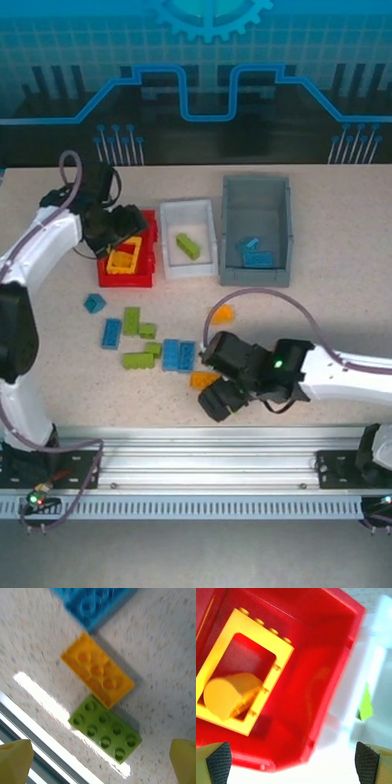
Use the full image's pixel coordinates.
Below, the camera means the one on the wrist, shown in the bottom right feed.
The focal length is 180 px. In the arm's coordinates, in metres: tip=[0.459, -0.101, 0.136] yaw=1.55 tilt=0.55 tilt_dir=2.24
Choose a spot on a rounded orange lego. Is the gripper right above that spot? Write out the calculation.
Rounded orange lego: at (229, 696)
Where the gripper would land: (253, 710)
Error right in the picture ≈ -0.022 m
Error up in the picture ≈ 0.017 m
Picture right, in the arm's axes = (cos(yaw), sin(yaw)) = (cos(1.55), sin(1.55)) = (0.021, 1.000)
Picture up, in the arm's axes = (-sin(yaw), cos(yaw)) = (-1.000, 0.021)
Move = error right × picture right + error up × picture up = -0.022 × (0.021, 1.000) + 0.017 × (-1.000, 0.021) = (-0.017, -0.022) m
Target = tip + move = (0.459, -0.101) + (-0.017, -0.022) = (0.442, -0.123) m
Distance to move = √((-0.017)² + (-0.022)²) = 0.028 m
Lined up (within 0.02 m)? 0.028 ≥ 0.02, so no
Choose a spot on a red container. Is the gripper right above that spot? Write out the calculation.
Red container: at (323, 643)
Where the gripper would land: (253, 710)
Error right in the picture ≈ 0.067 m
Error up in the picture ≈ 0.062 m
Picture right, in the arm's axes = (cos(yaw), sin(yaw)) = (cos(1.55), sin(1.55)) = (0.021, 1.000)
Picture up, in the arm's axes = (-sin(yaw), cos(yaw)) = (-1.000, 0.021)
Move = error right × picture right + error up × picture up = 0.067 × (0.021, 1.000) + 0.062 × (-1.000, 0.021) = (-0.061, 0.068) m
Target = tip + move = (0.459, -0.101) + (-0.061, 0.068) = (0.398, -0.033) m
Distance to move = √((-0.061)² + 0.068²) = 0.091 m
Lined up (within 0.02 m)? 0.091 ≥ 0.02, so no
